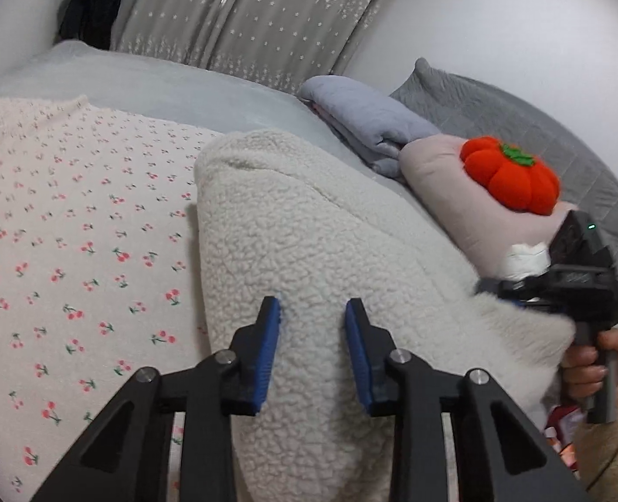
Tell me the distance from the viewpoint to the pale grey bedcover seen at 158,86.
594 millimetres.
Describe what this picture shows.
A gripper faces a cream fleecy item on a bed, with bedding, a curtain and a hand holding a black device nearby.
How much deeper does the grey starred curtain seen at 254,21 sit in the image than pixel 402,300?
1281 millimetres.
how far away is the cream fleece garment seen at 315,243 from the camera in this shot
153 millimetres.
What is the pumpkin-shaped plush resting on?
a pale pink pillow
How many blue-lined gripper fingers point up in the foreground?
two
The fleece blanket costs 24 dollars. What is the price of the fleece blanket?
24 dollars
Compute the norm of the vector from pixel 286,253 to the pale grey bedcover seen at 158,86.
794 millimetres.
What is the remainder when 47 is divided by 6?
5
